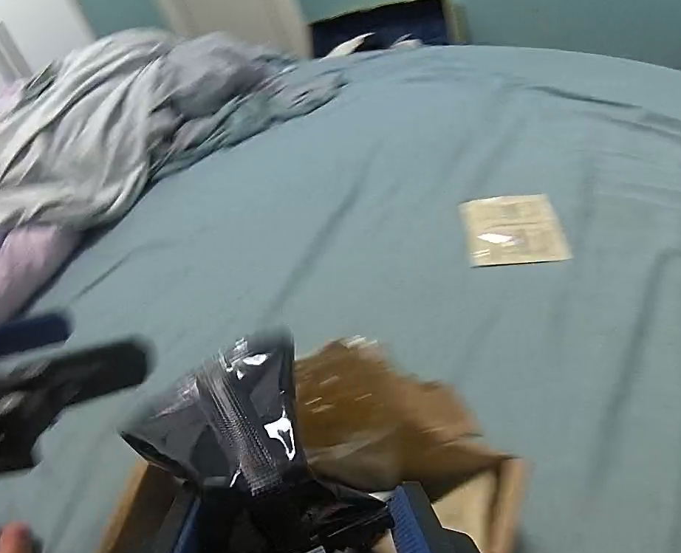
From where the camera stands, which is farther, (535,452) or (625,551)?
(535,452)

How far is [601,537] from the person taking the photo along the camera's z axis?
174 mm

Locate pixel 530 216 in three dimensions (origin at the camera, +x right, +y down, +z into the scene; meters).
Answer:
(0.166, -0.059, 0.376)

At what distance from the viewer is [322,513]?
10.4 centimetres

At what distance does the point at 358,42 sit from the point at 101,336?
1.574 metres

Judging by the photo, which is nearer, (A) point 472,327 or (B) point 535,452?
(B) point 535,452

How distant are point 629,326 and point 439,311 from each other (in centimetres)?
13.9

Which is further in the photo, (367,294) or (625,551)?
(367,294)

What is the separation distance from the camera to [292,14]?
195.7 centimetres

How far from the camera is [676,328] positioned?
0.252 m

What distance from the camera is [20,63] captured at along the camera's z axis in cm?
129.1

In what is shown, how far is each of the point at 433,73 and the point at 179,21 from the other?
2194mm

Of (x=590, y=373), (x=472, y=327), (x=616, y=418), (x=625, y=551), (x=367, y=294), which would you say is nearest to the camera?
(x=625, y=551)

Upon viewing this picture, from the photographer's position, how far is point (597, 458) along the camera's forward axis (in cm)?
20.7

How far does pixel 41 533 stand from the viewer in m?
0.248

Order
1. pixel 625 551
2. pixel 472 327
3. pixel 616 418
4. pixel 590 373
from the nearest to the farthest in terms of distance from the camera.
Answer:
1. pixel 625 551
2. pixel 616 418
3. pixel 590 373
4. pixel 472 327

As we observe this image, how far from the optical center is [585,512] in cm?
18.7

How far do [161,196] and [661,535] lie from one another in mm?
704

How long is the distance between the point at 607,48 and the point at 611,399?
1.657 meters

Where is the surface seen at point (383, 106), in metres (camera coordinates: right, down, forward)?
(0.070, -0.268, 0.678)

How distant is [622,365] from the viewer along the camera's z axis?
24.6 centimetres

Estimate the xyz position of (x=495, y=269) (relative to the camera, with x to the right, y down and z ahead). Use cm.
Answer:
(11.9, -0.9, 33.8)

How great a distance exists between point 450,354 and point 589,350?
0.308 feet
